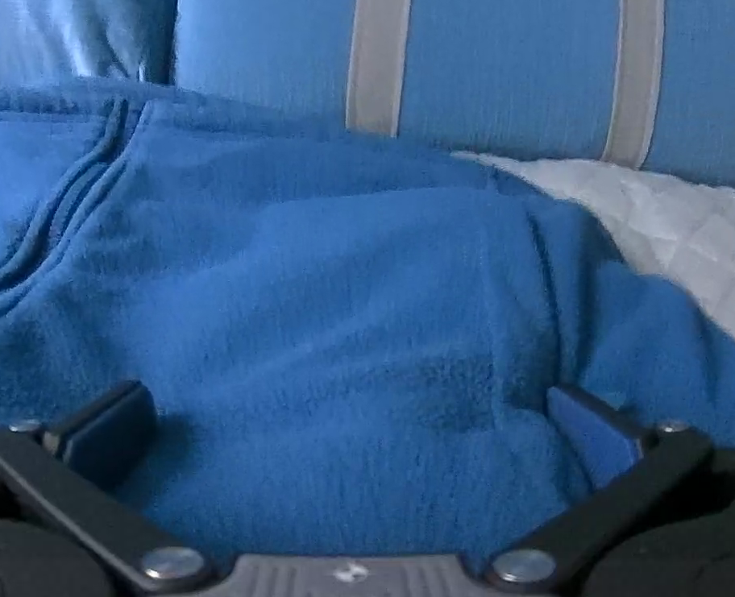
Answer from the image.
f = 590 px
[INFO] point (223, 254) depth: 22 centimetres
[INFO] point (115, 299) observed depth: 19 centimetres
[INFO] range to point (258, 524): 11 centimetres
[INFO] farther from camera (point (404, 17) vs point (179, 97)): point (404, 17)
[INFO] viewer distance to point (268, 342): 16 centimetres
